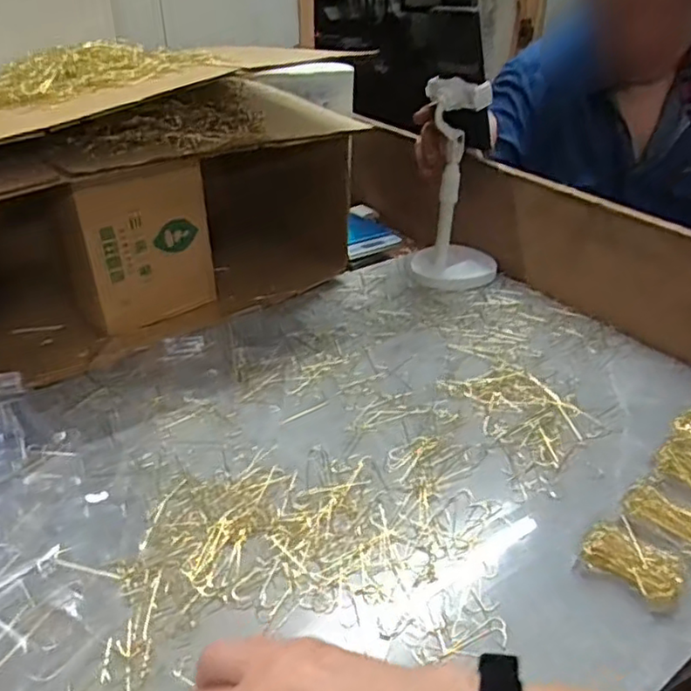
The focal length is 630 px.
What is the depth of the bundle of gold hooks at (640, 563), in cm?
47.9
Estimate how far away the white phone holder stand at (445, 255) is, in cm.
85.2
